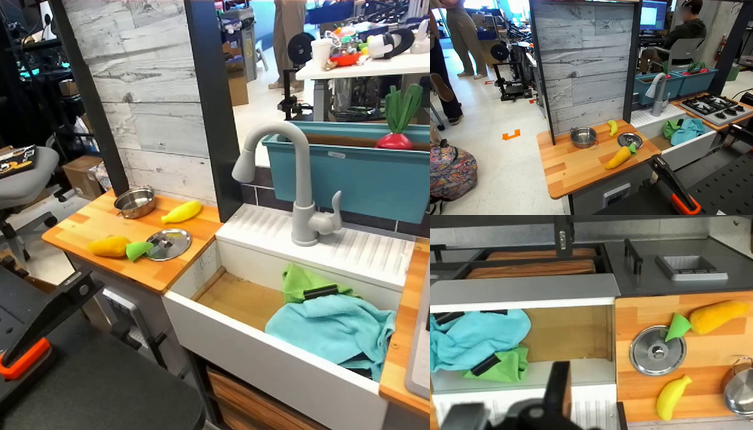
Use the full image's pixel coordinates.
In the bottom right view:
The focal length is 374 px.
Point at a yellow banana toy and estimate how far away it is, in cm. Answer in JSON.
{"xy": [672, 397], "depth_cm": 69.0}
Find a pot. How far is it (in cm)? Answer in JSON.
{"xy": [747, 391], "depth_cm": 69.7}
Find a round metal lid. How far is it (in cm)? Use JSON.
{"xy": [657, 350], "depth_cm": 66.3}
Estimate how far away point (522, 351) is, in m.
0.715
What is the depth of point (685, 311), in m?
0.643
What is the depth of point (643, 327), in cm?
64.7
